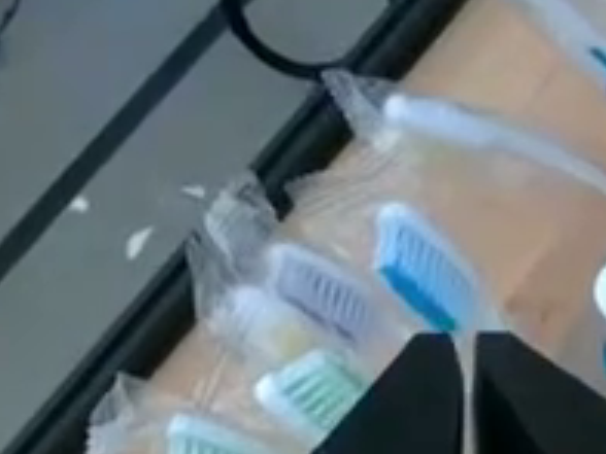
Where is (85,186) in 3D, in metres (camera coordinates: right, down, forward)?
(-0.383, -0.073, 1.802)

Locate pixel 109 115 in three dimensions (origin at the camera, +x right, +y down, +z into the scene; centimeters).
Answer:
(-35.4, -20.7, 187.4)

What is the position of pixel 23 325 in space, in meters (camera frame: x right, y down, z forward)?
(-0.460, 0.162, 1.695)

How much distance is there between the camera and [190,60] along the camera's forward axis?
73.38 inches

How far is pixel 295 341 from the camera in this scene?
0.628 feet

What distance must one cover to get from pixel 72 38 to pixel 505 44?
1.729 meters

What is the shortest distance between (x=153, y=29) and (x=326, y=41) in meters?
0.408

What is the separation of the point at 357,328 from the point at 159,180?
155.3 centimetres

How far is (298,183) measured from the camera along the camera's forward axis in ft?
1.432

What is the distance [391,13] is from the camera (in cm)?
45.0

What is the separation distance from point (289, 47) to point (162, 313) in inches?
53.98

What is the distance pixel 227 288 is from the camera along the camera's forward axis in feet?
0.632

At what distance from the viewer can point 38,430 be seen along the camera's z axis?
1.358 feet

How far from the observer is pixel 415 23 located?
0.451 m

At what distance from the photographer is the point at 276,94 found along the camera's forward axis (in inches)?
67.56

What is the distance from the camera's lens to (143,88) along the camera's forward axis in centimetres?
187.7
